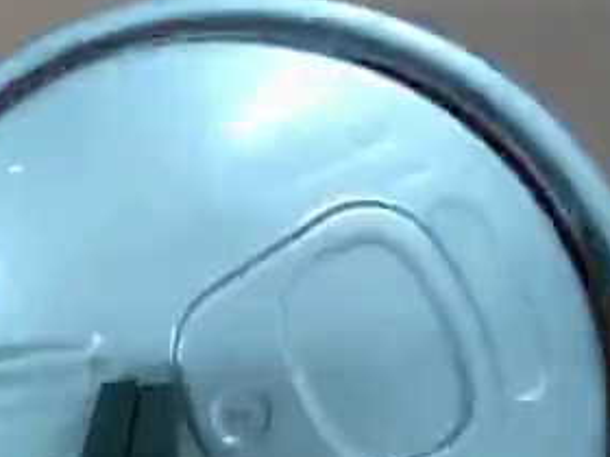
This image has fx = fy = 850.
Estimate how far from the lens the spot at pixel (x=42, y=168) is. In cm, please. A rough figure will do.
16 centimetres.
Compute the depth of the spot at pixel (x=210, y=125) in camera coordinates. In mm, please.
163 millimetres.
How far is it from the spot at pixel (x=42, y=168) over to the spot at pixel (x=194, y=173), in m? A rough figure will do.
0.03 metres.
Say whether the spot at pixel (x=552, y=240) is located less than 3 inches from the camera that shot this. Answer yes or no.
No.
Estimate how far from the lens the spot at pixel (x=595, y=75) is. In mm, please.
355 millimetres.
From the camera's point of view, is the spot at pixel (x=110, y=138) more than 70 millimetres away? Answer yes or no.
Yes.
